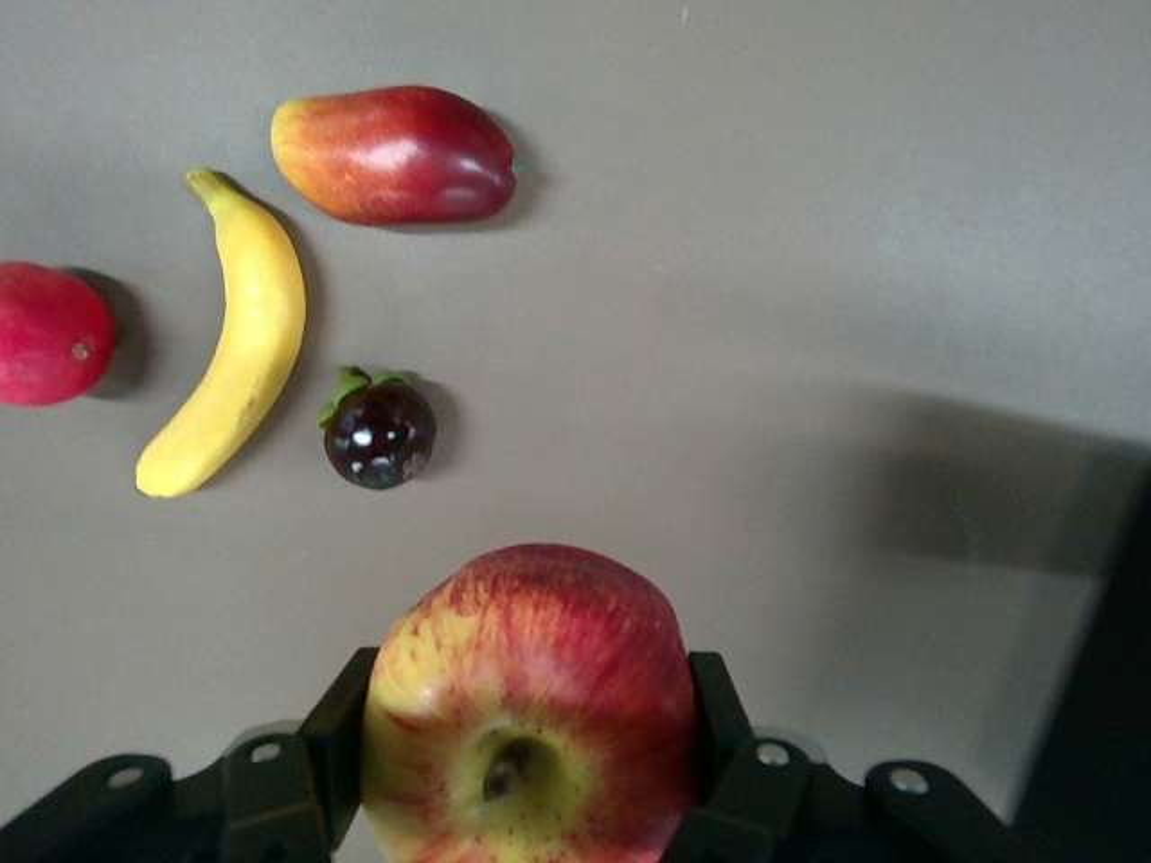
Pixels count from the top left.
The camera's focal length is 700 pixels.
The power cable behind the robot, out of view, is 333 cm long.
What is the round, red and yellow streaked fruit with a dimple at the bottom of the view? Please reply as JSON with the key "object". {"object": "apple"}
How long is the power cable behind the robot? The power cable behind the robot is 333 cm long.
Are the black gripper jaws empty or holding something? Holding something
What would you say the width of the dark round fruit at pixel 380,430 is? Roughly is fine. 0.06 metres.
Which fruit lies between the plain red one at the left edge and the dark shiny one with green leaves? The banana
